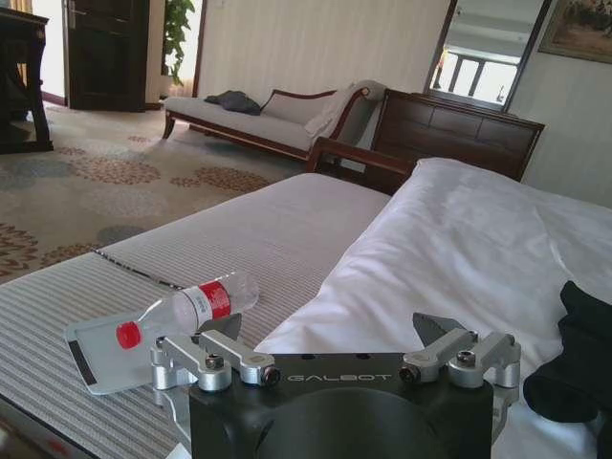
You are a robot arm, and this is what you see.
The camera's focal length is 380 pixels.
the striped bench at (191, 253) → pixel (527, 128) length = 2.72 m
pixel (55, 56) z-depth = 3.64 m
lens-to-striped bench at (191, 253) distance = 0.78 m
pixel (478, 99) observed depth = 3.08 m
